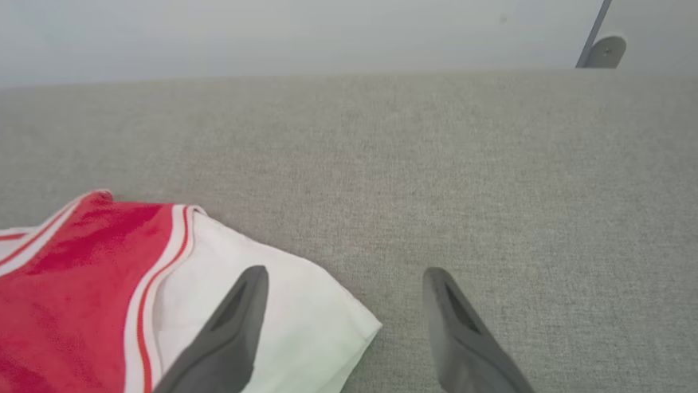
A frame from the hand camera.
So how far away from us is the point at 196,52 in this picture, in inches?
19.6
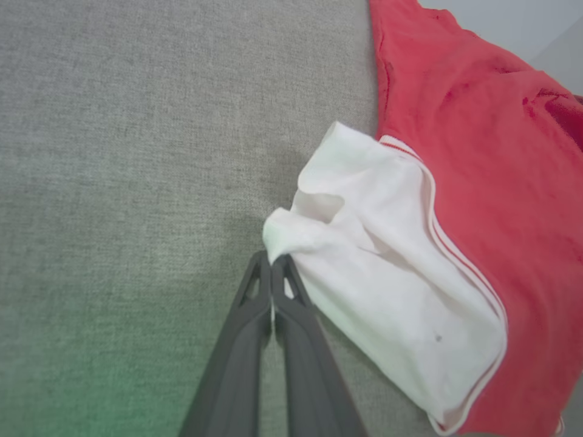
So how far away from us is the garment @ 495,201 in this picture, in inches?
8.0
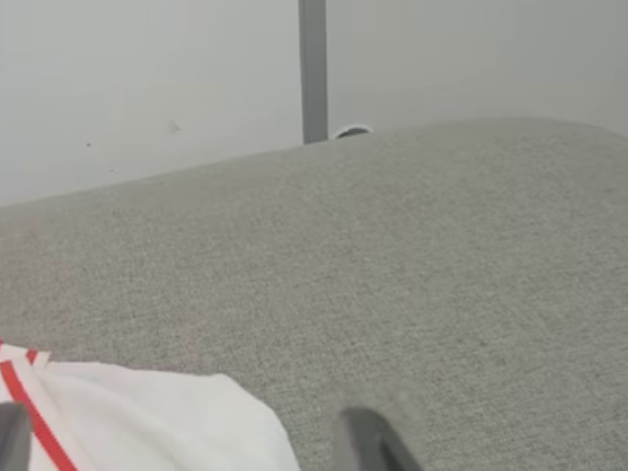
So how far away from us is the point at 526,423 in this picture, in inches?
9.6
